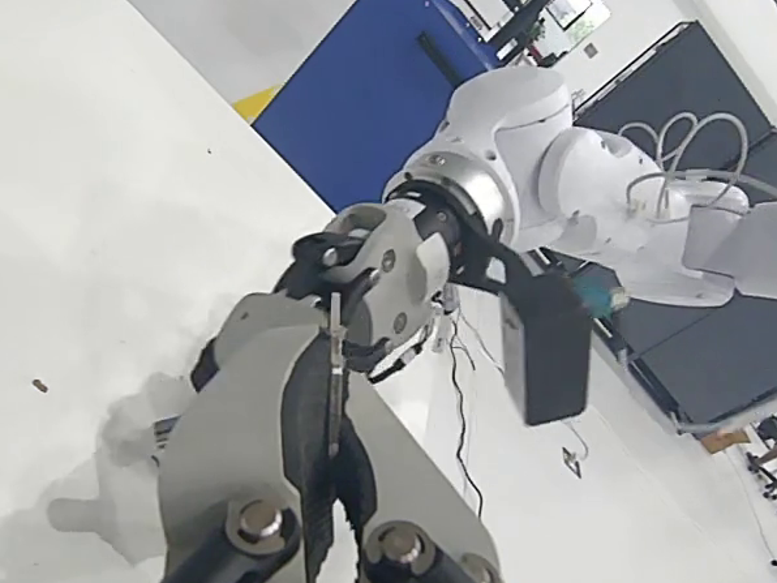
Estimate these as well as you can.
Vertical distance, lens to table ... 292 mm
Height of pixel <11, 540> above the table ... 0 mm
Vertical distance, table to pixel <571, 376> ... 223 mm
